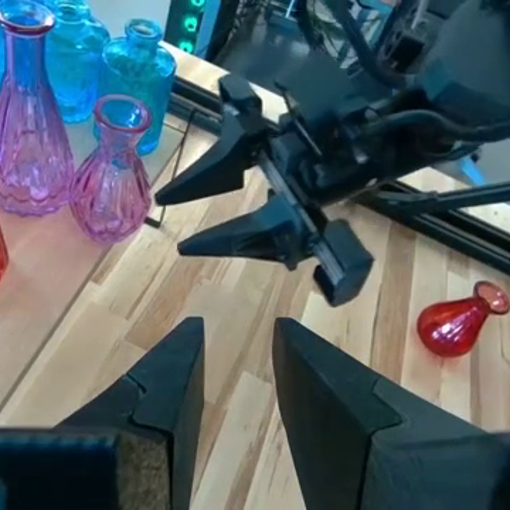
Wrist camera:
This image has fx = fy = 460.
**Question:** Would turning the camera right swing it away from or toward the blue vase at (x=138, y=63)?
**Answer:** away from

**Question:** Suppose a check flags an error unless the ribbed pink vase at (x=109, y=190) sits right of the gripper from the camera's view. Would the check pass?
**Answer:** no

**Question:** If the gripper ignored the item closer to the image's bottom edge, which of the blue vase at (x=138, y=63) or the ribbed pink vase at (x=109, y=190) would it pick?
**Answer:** the blue vase

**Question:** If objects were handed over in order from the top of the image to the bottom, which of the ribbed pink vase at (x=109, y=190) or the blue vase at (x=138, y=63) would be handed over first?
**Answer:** the blue vase

